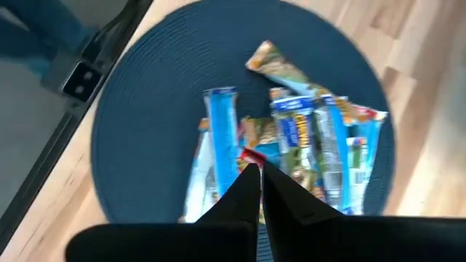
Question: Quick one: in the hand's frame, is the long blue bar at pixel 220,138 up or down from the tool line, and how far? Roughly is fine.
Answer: The gripper's vertical error to the long blue bar at pixel 220,138, expressed in its own frame, is 5 cm down.

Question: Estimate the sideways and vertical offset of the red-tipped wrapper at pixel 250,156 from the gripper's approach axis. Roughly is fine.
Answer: To line the gripper up with the red-tipped wrapper at pixel 250,156 in its own frame, it should move 1 cm right and 7 cm down.

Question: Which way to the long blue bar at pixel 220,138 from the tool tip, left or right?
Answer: It's left for the long blue bar at pixel 220,138.

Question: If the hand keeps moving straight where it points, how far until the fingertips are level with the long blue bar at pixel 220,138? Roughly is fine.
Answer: 15 cm in the pointing direction.

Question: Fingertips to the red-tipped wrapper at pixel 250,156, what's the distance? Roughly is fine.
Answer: Roughly 16 cm.

